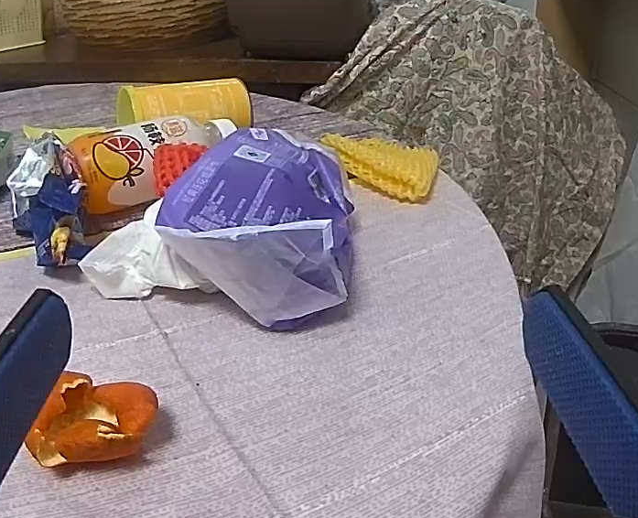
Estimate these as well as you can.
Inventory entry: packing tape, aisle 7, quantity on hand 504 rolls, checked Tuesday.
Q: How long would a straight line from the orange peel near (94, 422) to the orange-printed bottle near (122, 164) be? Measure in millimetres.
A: 223 millimeters
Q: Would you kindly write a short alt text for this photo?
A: A round table holds a drink bottle, a purple package, wrappers and an orange peel.
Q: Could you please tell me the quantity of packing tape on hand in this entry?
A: 504 rolls
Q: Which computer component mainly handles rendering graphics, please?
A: The GPU
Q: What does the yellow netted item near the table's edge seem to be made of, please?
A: Plastic foam
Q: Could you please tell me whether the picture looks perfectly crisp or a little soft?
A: A little soft
